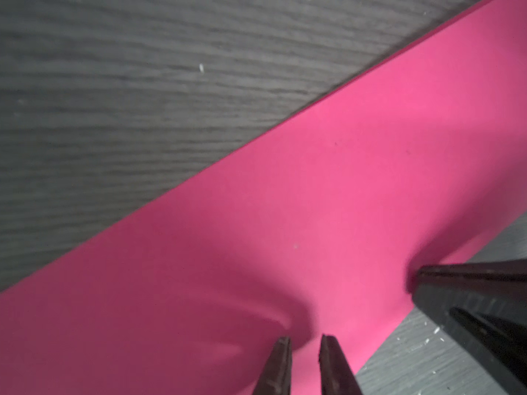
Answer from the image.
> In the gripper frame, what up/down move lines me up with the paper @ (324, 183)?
5.8cm up.
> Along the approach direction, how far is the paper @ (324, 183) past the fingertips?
1.8cm.
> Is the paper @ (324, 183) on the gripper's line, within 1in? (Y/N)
N.
